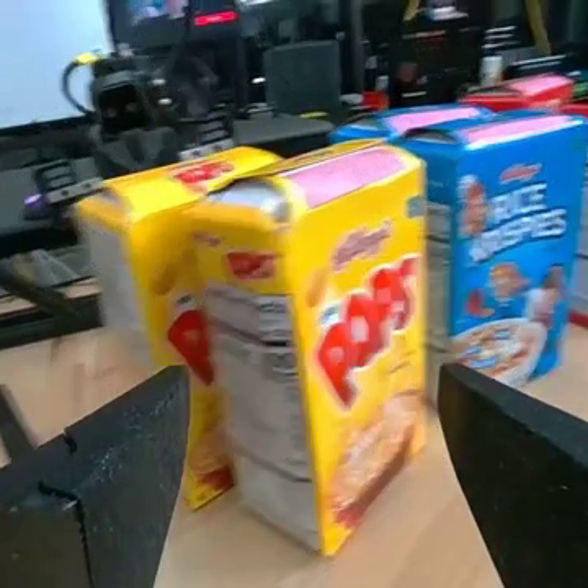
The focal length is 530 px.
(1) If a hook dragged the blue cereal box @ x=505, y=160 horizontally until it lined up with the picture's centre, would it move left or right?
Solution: left
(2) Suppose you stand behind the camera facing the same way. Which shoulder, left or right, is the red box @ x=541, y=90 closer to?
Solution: right
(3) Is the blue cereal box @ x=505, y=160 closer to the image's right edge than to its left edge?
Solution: yes
